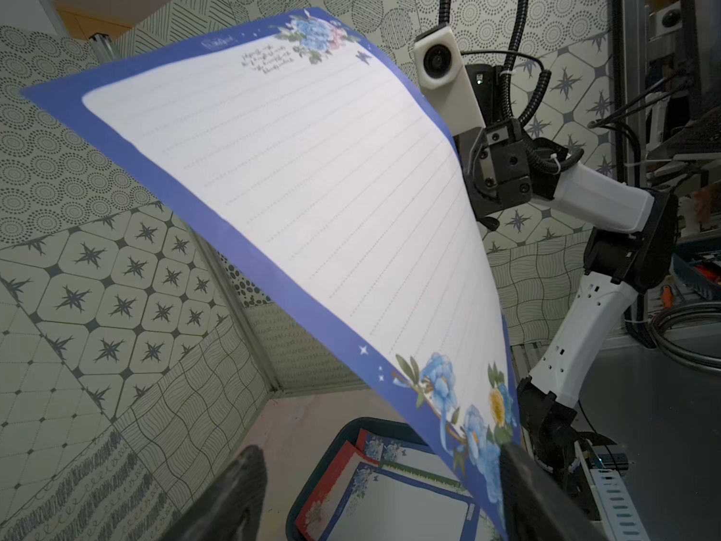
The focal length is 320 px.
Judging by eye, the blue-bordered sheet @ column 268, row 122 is 121 mm from the camera.
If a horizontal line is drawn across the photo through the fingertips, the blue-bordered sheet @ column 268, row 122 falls above it.
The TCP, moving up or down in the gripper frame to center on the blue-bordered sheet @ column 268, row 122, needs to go 82 mm up.
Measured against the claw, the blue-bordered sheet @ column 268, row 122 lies left.
